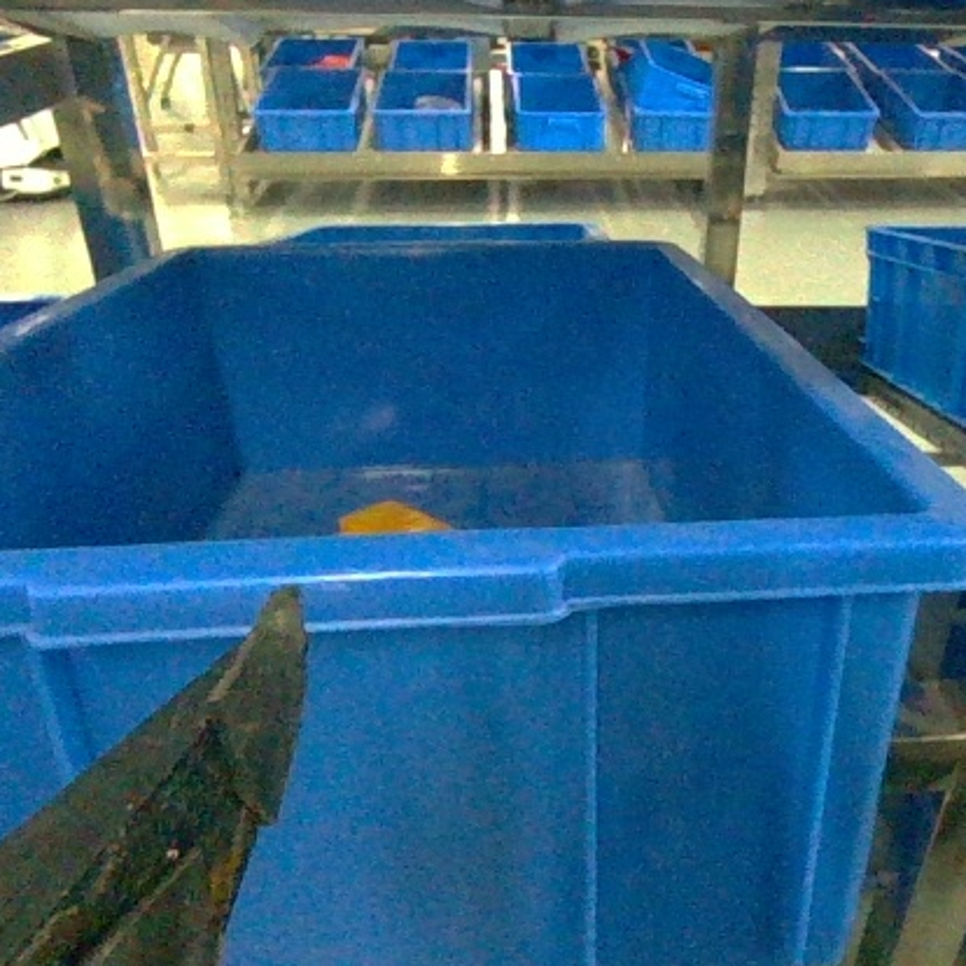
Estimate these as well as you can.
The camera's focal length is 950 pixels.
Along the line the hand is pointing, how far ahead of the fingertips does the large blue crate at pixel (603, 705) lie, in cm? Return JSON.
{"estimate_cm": 10.8}
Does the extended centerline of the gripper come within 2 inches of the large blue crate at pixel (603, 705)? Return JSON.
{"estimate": false}
